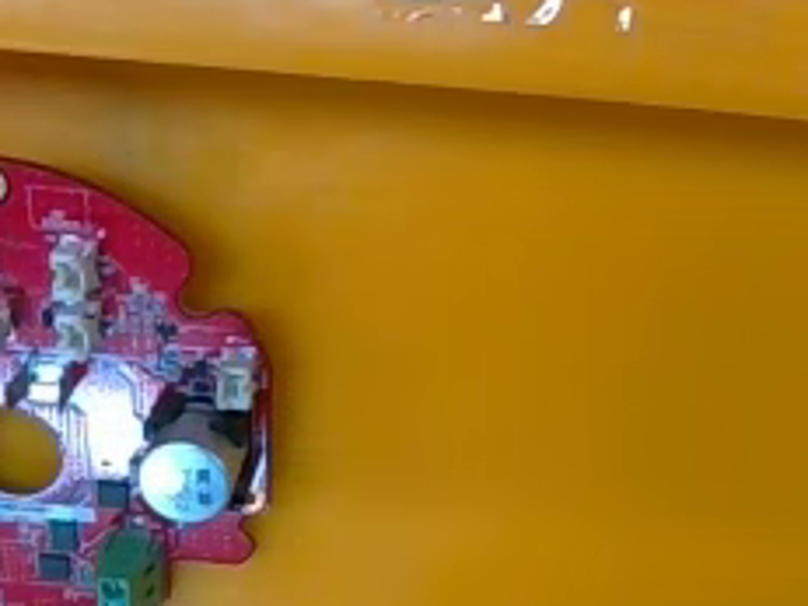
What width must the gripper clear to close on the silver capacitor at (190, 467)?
Looks like 0.7 in.
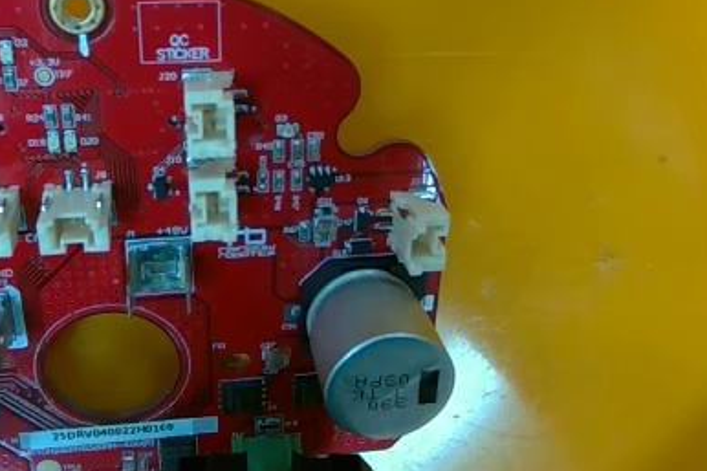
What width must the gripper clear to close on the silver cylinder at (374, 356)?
Looks like 0.6 in.
